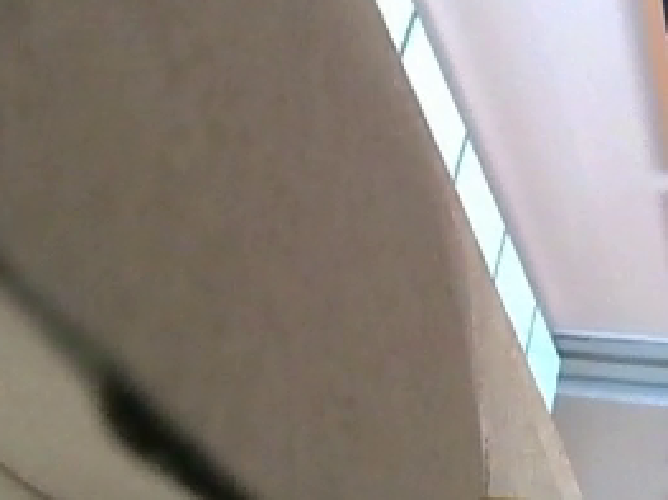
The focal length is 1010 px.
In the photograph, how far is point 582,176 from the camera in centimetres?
64.3

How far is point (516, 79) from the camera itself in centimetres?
57.4

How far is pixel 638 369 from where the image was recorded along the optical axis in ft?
2.697

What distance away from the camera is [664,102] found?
55.9 centimetres

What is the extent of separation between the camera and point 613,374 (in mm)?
829

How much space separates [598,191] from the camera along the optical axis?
2.144ft
